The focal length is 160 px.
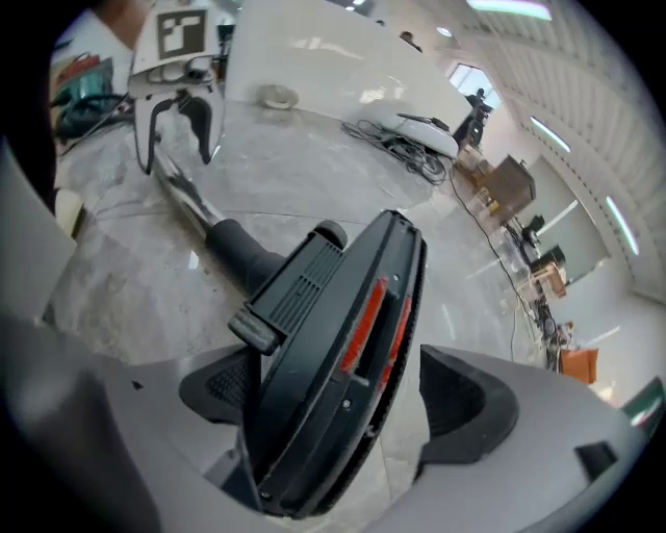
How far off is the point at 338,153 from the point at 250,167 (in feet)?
0.882

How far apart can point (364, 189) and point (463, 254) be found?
0.345 m

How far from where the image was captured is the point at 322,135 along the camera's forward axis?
43.5 centimetres

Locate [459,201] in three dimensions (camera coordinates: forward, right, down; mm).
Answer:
(758, 744, -404)

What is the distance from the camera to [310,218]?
0.221m

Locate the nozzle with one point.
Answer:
(334, 344)

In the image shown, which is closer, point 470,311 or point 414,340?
point 414,340

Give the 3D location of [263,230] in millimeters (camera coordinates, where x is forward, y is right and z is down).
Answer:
(182, -88, -47)

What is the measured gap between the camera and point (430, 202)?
475mm

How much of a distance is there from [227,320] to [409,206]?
44.1 cm

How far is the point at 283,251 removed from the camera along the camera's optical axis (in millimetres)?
179

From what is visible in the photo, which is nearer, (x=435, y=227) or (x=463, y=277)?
(x=463, y=277)

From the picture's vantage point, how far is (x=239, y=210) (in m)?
0.183

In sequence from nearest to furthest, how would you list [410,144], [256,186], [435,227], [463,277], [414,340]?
1. [414,340]
2. [256,186]
3. [463,277]
4. [435,227]
5. [410,144]

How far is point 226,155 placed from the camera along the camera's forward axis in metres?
0.228

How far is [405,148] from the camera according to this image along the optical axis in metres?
0.629

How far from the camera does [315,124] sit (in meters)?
0.494

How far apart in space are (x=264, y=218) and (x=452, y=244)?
1.519ft
